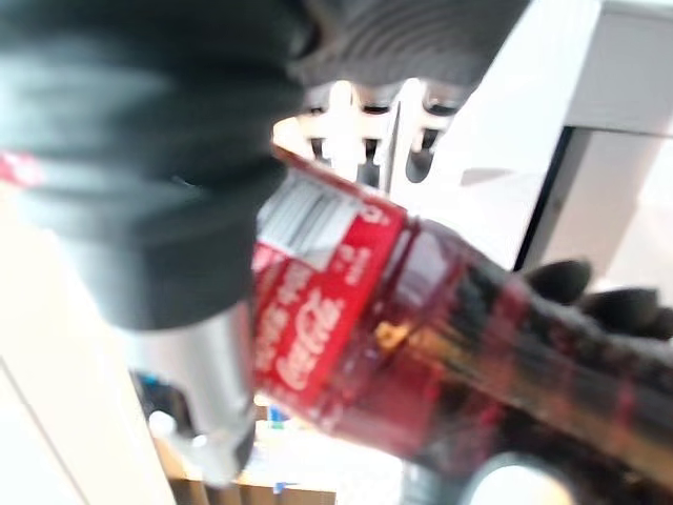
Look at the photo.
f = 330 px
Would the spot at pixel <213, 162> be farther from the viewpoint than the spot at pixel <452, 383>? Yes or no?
No.
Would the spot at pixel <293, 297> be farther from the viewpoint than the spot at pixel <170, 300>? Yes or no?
Yes.
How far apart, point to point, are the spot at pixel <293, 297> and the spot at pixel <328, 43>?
56 millimetres.
